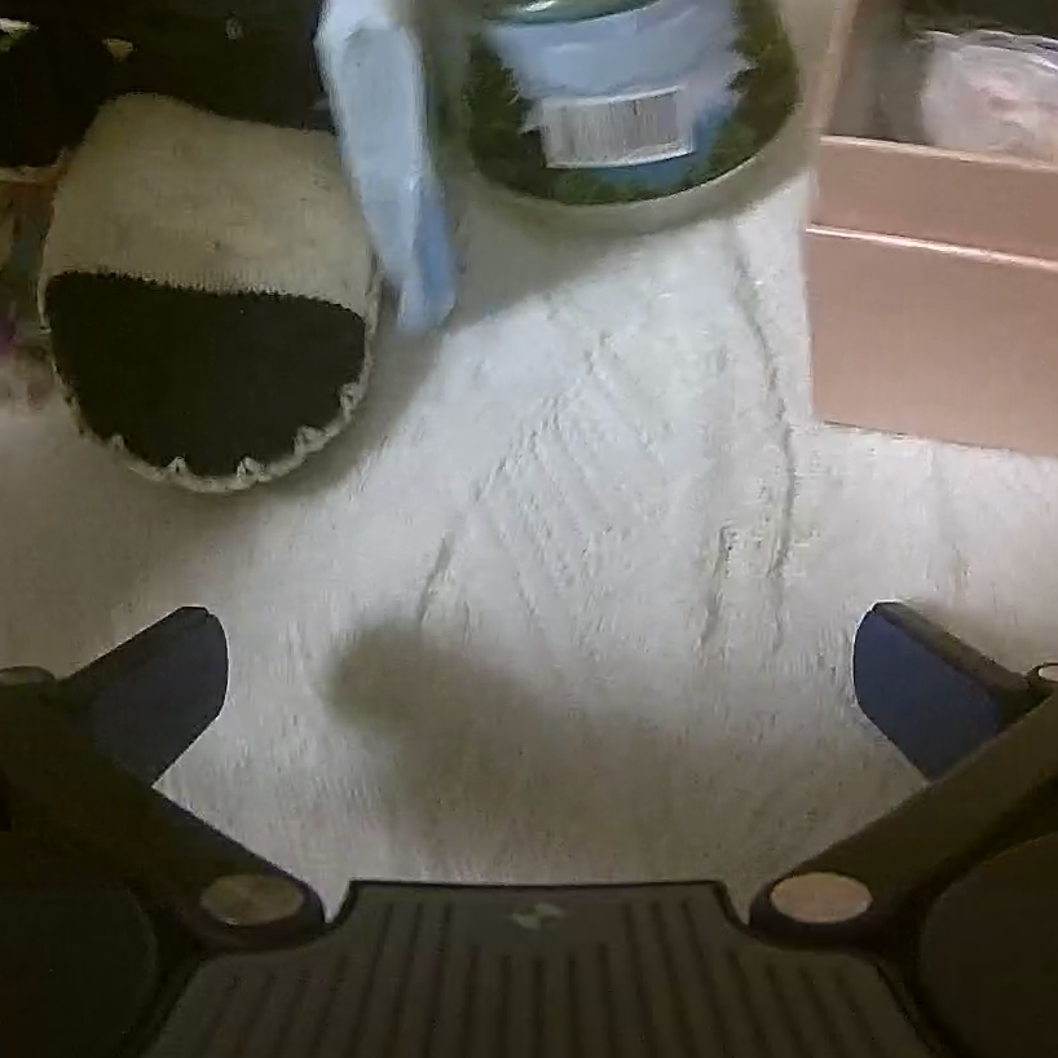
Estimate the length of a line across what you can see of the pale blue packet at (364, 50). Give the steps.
Real size ~ 1.9 cm
Edge pixels: (317, 54), (421, 47)
Size in pixels = sqrt((421 - 317)**2 + (54 - 47)**2) = 104 px
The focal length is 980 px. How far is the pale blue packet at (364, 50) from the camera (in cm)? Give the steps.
Depth = focal length * real size / size in pixels = 980 * 1.9 / 104 = 17.9 cm
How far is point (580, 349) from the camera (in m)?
0.204
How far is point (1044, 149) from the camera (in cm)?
15.1
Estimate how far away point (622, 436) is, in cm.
18.7
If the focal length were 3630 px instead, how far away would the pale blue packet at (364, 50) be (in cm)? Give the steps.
Depth = focal length * real size / size in pixels = 3630 * 1.9 / 104 = 66.3 cm
